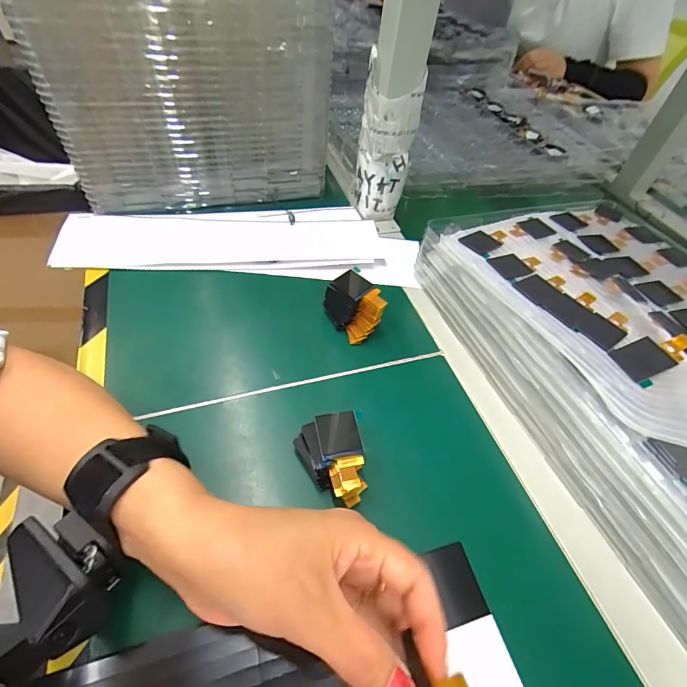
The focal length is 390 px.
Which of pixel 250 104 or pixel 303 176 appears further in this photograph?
pixel 303 176

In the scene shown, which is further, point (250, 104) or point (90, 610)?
point (250, 104)

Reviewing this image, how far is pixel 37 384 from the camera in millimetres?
236

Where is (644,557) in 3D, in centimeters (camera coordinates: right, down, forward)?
(19.2, 13.7, 25.1)

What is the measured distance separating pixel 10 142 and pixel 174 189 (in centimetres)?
107.8

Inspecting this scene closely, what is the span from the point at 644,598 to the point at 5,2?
2.033 ft

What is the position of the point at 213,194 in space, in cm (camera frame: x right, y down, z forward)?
(-15.4, -17.6, 46.5)

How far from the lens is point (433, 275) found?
406mm

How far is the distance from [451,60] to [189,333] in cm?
75.1

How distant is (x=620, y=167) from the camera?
0.62 meters

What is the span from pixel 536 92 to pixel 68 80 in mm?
902

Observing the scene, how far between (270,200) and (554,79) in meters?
0.87

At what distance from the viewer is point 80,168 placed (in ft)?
1.31

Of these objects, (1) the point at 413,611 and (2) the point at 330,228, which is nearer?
(1) the point at 413,611

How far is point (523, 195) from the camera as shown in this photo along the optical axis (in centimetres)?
60.8

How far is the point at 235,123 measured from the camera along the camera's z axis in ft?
1.34

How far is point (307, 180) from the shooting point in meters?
0.49

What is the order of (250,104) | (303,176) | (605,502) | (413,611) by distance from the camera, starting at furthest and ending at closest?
1. (303,176)
2. (250,104)
3. (605,502)
4. (413,611)

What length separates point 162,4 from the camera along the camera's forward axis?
1.114 feet

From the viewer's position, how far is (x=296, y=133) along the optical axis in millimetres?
440

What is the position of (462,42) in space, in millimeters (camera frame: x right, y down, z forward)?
(228, -575, 749)

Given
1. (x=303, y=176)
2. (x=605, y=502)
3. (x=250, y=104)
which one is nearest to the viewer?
(x=605, y=502)

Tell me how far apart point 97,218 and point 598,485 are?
524mm
